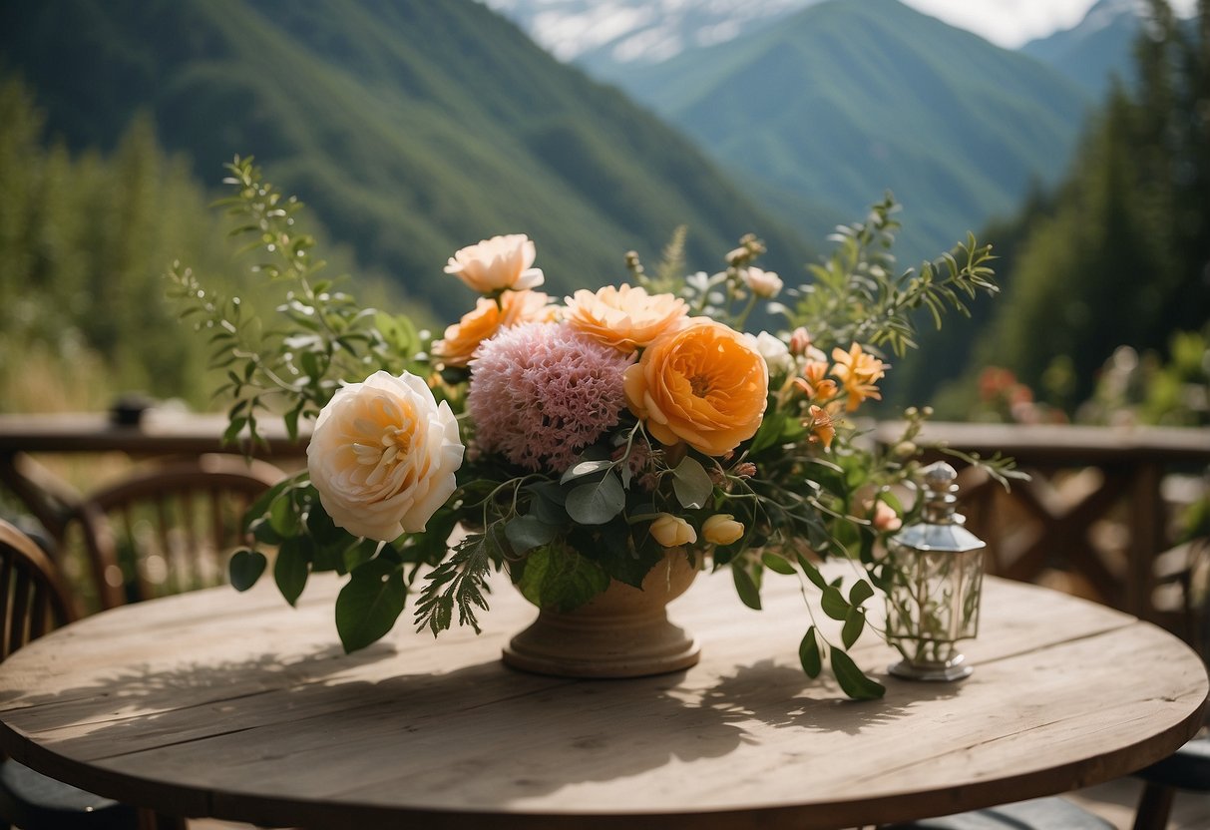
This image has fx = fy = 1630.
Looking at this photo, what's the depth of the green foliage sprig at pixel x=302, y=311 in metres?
1.28 m

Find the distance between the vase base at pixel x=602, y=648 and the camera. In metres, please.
1.23 m

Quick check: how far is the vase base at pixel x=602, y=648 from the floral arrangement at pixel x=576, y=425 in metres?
0.20 m

